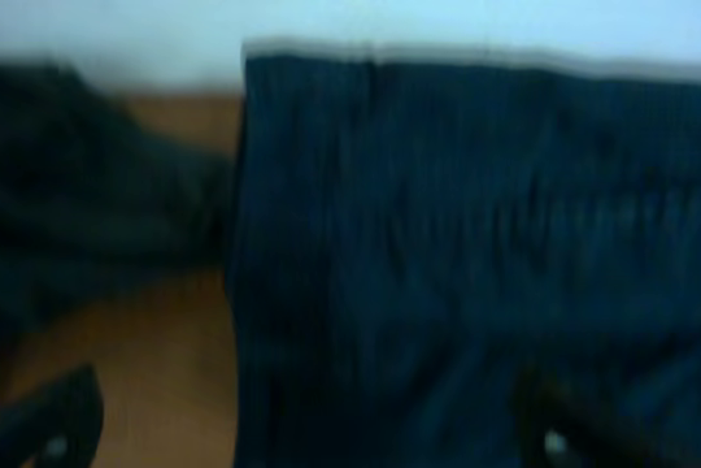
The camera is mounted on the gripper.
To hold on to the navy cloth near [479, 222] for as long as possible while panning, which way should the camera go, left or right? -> right
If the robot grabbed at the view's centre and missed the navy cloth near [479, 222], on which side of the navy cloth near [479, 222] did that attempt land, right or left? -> left
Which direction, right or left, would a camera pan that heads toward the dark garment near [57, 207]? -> left
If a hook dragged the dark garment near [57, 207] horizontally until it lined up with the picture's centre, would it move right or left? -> right
